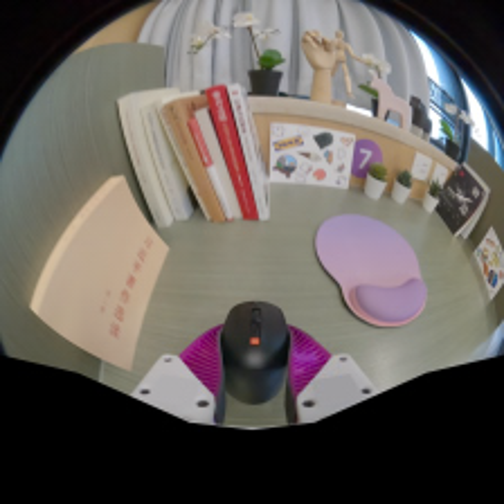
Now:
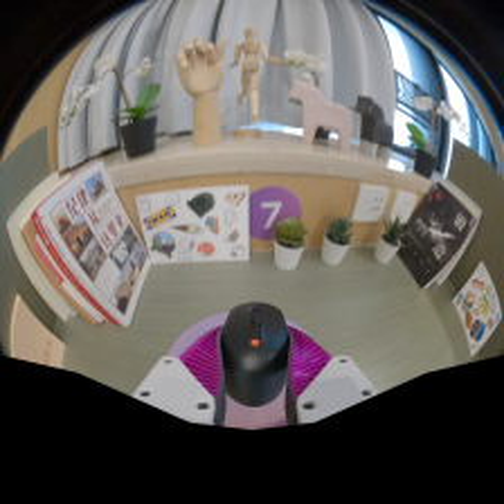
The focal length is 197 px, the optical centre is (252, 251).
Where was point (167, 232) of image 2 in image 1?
[292, 156]
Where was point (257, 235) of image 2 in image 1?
[354, 171]
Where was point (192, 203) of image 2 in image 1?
[317, 137]
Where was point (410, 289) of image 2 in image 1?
[446, 234]
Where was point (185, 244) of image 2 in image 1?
[304, 167]
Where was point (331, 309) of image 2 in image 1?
[406, 226]
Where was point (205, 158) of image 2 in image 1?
[332, 110]
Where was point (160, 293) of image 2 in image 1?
[288, 200]
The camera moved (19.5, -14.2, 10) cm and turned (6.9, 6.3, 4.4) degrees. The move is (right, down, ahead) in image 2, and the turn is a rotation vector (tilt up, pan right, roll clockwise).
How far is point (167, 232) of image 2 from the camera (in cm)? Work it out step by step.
In image 1: (292, 156)
Lens distortion: too large to triangulate
Depth by eye: about 35.7 cm
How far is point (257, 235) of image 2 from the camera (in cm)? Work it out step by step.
In image 1: (354, 171)
Lens distortion: too large to triangulate
Depth by eye: about 40.0 cm
